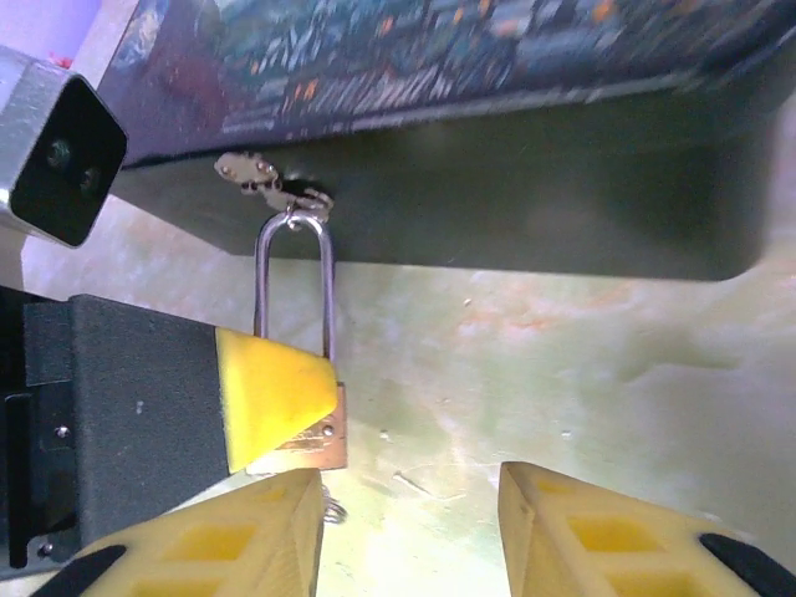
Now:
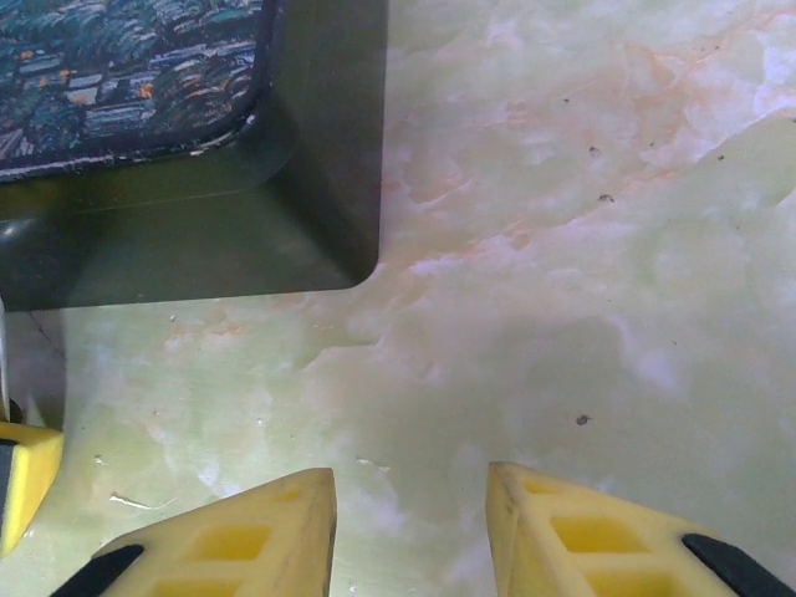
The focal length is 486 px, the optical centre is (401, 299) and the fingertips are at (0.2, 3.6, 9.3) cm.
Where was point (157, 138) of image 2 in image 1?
[625, 70]
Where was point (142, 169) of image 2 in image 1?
[587, 111]
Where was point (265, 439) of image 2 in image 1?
[574, 457]
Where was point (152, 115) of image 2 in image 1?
[613, 42]
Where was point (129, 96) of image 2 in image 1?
[578, 20]
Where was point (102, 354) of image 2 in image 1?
[391, 328]
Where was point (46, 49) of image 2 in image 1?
out of view
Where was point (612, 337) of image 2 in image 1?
out of view
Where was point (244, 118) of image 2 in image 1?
[781, 32]
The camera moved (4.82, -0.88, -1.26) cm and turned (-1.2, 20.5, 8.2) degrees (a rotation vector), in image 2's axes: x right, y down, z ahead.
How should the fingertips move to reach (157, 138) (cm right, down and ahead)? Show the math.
Same point in image 1: (625, 70)
Lens distortion: small
Without the rotation = (625, 70) rotated by (1.2, -20.5, -8.2) degrees = (407, 61)
Disparity in x = 407 − 157 = 250 px
Pixels from centre = 407 − 401 = 6 px
Depth = (focal length × move right − pixels from centre × move ahead) ÷ disparity = (486 × 4.82 − 6 × (-1.26)) ÷ 250 = (2342.52 − (-7.56)) ÷ 250 = 2350.08 ÷ 250 = 9.4 cm
Right of the camera = (x − centre x) × depth ÷ focal length = (157 − 401) × 9.4 ÷ 486 = -4.7 cm
Down from the camera = (y − centre y) × depth ÷ focal length = (138 − 299) × 9.4 ÷ 486 = -3.1 cm
From the fingertips = (right, down, depth) − fingertips = (-4.7, -3.1, 9.4) − (0.2, 3.6, 9.3) = (-4.9, -6.7, 0.1) cm
Between the fingers? no
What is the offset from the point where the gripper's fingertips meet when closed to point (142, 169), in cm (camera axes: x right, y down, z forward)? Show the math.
Same point in image 1: (587, 111)
Lens distortion: small
Without the rotation = (587, 111) rotated by (1.2, -20.5, -8.2) degrees = (379, 99)
Disparity in x = 379 − 142 = 237 px
Pixels from centre = 379 − 401 = -22 px
Depth = (focal length × move right − pixels from centre × move ahead) ÷ disparity = (486 × 4.82 − (-22) × (-1.26)) ÷ 237 = (2342.52 − 27.72) ÷ 237 = 2314.8 ÷ 237 = 9.8 cm
Right of the camera = (x − centre x) × depth ÷ focal length = (142 − 401) × 9.8 ÷ 486 = -5.2 cm
Down from the camera = (y − centre y) × depth ÷ focal length = (169 − 299) × 9.8 ÷ 486 = -2.6 cm
From the fingertips = (right, down, depth) − fingertips = (-5.2, -2.6, 9.8) − (0.2, 3.6, 9.3) = (-5.4, -6.2, 0.5) cm
Between the fingers? no
